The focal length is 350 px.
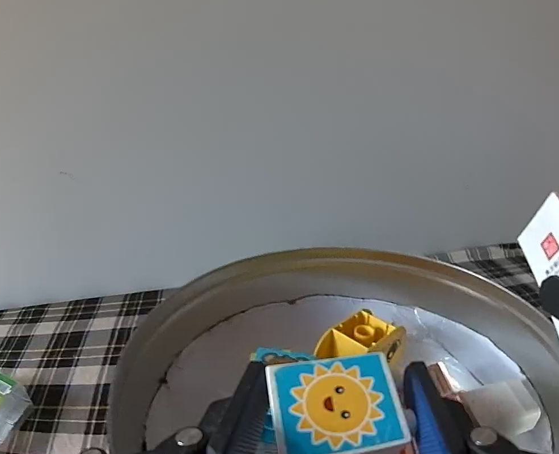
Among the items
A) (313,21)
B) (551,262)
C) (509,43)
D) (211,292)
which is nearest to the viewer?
(551,262)

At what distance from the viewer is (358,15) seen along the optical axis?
0.974 ft

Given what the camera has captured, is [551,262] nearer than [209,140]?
Yes

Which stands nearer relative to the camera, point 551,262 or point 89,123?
point 551,262

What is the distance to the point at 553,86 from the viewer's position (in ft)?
1.16

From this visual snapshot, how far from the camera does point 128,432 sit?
133 mm

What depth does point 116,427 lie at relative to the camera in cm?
12.1

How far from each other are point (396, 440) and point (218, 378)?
16.3cm

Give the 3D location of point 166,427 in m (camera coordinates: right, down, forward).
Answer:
(-0.073, 0.116, 0.177)

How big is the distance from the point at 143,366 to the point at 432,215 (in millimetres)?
354

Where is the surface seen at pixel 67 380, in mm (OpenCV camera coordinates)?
(-178, 111, 223)

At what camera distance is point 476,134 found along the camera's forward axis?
36.4cm

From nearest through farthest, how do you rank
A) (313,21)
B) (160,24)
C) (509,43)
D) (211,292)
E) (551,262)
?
(551,262)
(211,292)
(160,24)
(313,21)
(509,43)

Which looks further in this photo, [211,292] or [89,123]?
[89,123]

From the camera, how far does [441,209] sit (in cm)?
39.3

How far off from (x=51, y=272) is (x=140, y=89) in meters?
0.21

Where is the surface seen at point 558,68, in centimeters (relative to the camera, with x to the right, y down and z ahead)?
(37.9, -25.4, 34.3)

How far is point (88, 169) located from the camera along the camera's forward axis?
30.3cm

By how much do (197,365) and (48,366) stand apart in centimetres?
14.8

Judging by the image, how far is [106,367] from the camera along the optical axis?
0.786ft

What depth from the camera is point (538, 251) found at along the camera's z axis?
13.8 cm

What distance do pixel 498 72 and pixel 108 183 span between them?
45.2 centimetres

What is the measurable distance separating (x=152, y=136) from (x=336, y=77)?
0.18 m
